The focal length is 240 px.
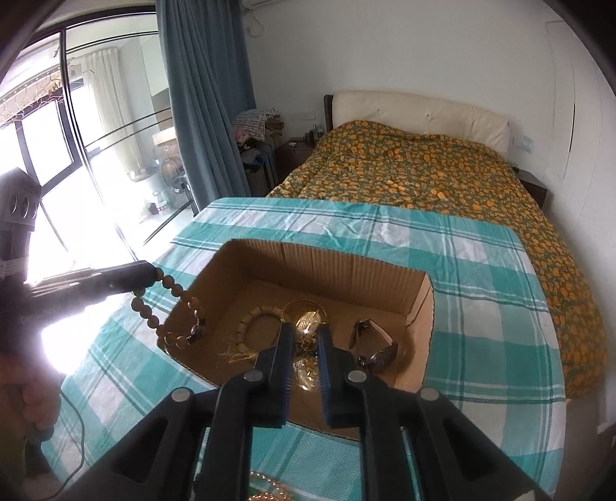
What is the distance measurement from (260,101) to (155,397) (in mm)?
2635

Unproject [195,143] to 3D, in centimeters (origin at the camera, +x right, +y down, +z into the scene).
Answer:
(-76.4, -87.5, 138.6)

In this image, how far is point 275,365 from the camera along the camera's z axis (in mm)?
87

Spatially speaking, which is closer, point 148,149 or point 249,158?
point 249,158

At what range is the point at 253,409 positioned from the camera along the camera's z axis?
0.066 m

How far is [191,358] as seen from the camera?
29.1 centimetres

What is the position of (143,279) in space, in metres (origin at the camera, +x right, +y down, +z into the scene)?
(-0.116, 0.009, 0.143)

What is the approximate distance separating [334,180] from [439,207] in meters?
0.641

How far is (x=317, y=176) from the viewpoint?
1.418 m

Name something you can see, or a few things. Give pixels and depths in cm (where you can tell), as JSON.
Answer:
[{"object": "gold chain necklace", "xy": [308, 328]}, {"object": "wristwatch", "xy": [374, 343], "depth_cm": 26.8}, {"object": "pale beaded bracelet", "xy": [246, 328]}, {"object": "gold bangle", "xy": [304, 306]}]

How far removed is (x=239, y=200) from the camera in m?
0.665

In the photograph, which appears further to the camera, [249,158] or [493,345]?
[249,158]

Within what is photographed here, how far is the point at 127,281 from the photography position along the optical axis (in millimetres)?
131

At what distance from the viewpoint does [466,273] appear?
35.0 cm

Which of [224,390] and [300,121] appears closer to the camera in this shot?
[224,390]

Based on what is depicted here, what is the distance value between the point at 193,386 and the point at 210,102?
1803mm

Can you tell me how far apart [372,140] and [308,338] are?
1.847 meters

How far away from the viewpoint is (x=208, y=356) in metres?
0.300
